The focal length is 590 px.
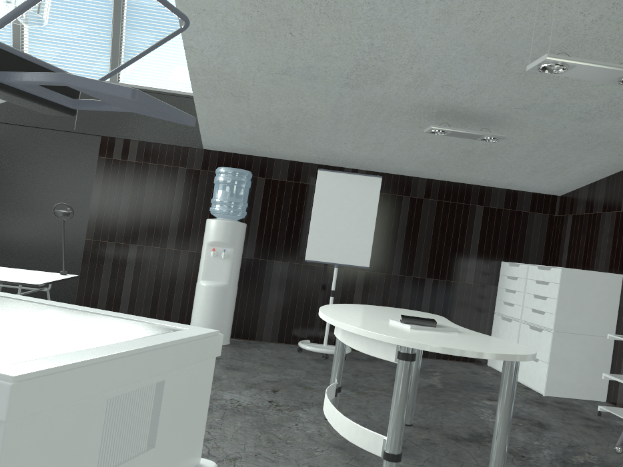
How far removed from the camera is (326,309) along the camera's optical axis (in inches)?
137

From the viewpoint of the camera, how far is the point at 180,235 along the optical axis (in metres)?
6.28

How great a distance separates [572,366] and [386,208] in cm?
242

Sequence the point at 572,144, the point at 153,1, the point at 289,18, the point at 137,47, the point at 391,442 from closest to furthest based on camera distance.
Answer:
the point at 153,1 < the point at 137,47 < the point at 391,442 < the point at 289,18 < the point at 572,144

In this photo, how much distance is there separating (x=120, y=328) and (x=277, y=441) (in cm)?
249

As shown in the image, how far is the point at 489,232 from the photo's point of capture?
6628 mm

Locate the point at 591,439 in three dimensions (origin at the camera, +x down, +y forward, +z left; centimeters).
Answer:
(143, 412, -195)

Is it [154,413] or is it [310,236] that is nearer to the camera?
[154,413]

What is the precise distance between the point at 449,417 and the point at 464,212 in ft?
9.54

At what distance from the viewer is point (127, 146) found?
625 centimetres

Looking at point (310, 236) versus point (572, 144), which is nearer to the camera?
point (572, 144)

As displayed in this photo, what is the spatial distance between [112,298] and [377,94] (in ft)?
11.7

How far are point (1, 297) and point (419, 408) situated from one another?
366 centimetres

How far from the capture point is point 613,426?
4.54 metres

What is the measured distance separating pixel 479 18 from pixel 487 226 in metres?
3.61

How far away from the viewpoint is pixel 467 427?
4047 mm

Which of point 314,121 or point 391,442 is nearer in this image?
point 391,442

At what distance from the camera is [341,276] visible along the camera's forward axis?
6455mm

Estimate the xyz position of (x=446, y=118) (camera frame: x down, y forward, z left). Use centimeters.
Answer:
(-94, 483, -110)

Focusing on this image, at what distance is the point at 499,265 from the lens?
664 centimetres

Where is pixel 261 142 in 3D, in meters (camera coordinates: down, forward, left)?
(-0.91, 5.91, 0.50)

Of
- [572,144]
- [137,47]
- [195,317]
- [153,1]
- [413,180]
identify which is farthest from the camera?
[413,180]

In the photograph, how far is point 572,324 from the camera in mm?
5330
